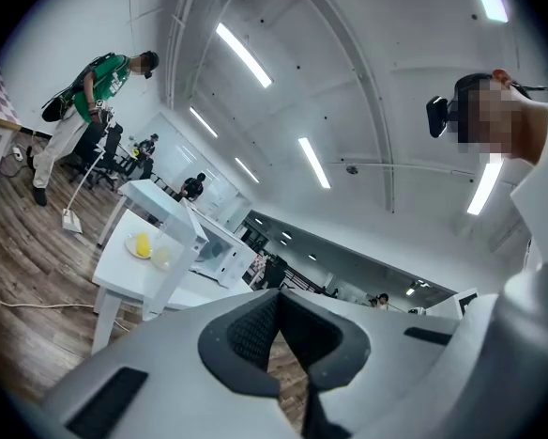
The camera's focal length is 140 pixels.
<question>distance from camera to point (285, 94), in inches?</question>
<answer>96.1 inches</answer>
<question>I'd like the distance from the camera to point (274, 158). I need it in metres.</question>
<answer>4.836 metres</answer>
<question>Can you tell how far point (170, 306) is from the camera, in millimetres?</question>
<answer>340 millimetres</answer>
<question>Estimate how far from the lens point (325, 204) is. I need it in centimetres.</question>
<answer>414.7 centimetres</answer>
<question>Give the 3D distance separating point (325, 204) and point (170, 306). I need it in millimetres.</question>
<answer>4306 millimetres</answer>
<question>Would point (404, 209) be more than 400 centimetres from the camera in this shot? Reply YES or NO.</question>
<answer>NO</answer>
